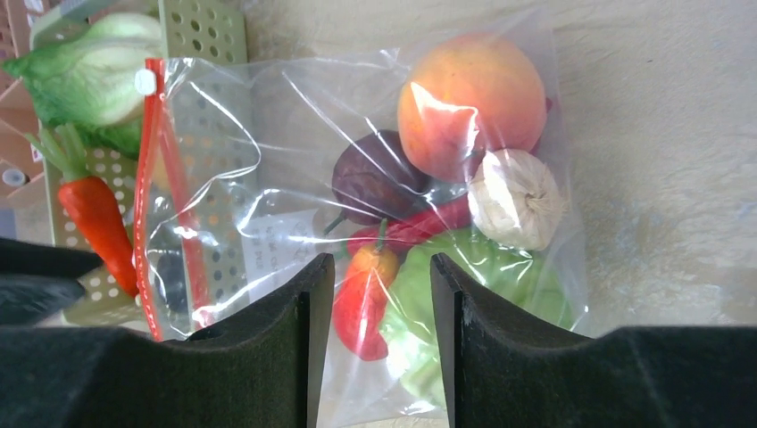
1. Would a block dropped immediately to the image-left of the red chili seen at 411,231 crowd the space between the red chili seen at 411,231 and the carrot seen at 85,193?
yes
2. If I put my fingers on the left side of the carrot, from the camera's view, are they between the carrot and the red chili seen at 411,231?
no
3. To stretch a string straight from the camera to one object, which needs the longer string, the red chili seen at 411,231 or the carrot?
the carrot
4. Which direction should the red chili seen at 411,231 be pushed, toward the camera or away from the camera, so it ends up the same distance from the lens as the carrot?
away from the camera
